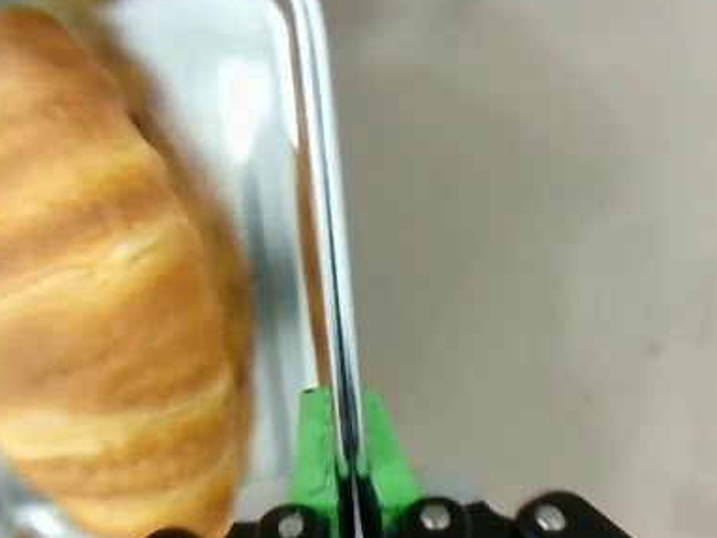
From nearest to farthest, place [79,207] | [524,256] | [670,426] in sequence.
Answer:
[79,207]
[524,256]
[670,426]

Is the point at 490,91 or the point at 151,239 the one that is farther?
the point at 490,91

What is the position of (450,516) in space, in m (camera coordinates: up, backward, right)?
(-0.039, -0.103, 0.015)

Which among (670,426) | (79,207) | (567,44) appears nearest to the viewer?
(79,207)

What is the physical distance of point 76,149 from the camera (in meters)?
0.141

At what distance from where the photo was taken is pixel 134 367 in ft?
0.490

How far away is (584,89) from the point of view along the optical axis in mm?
176

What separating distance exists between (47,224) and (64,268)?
0.010m

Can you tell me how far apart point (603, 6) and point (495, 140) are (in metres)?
0.048

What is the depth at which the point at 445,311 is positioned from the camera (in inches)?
7.80

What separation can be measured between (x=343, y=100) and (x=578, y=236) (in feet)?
0.253

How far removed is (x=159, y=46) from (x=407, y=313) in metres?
0.102

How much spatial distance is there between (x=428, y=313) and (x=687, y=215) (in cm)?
8.4

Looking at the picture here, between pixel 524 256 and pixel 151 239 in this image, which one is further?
pixel 524 256

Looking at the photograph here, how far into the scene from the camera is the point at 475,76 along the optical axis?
0.175m

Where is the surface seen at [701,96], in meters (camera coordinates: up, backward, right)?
(0.050, -0.177, 0.099)

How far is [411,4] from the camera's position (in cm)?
16.8

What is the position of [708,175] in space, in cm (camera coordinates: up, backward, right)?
(2.8, -18.5, 10.4)

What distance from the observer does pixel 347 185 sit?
18.5cm

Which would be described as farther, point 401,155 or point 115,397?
point 401,155

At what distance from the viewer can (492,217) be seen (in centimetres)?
18.9

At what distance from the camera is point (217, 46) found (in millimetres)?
168

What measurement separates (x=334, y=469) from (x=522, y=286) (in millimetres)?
95
